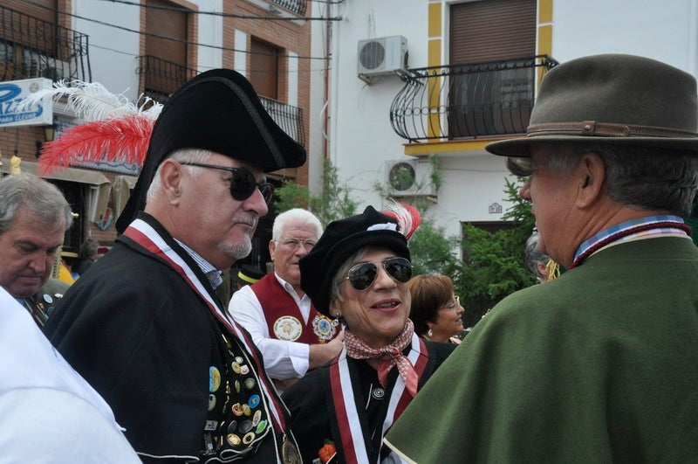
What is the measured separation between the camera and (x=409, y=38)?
1316 centimetres

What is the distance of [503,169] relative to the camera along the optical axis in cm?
1220

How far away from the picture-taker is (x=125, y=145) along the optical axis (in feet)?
9.91

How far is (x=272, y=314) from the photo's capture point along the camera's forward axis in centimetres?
432

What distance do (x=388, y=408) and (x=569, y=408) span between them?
4.39ft

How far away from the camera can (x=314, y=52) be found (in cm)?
1966

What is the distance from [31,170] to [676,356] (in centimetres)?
976

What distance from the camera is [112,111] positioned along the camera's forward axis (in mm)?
3117

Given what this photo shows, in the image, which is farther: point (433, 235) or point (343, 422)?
point (433, 235)

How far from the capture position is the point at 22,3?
1270 cm

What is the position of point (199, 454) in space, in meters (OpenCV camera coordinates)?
(-0.38, 0.57, 1.92)

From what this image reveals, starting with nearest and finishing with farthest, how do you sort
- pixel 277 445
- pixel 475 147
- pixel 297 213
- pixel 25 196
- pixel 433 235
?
pixel 277 445
pixel 25 196
pixel 297 213
pixel 433 235
pixel 475 147

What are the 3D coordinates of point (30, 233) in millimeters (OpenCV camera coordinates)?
(-1482, 8, 3527)

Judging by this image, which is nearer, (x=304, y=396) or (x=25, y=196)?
(x=304, y=396)

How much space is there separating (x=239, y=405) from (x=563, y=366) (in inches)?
39.9

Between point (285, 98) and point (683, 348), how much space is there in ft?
57.0

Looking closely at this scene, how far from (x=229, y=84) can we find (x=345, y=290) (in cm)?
94

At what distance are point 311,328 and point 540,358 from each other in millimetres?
2957

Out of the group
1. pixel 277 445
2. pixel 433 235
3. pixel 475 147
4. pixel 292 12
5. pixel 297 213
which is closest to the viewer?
pixel 277 445

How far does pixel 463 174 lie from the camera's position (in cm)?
1271

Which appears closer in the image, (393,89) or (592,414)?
(592,414)

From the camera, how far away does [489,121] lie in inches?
504

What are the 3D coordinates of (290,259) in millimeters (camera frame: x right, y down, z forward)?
(-339, 163, 4422)
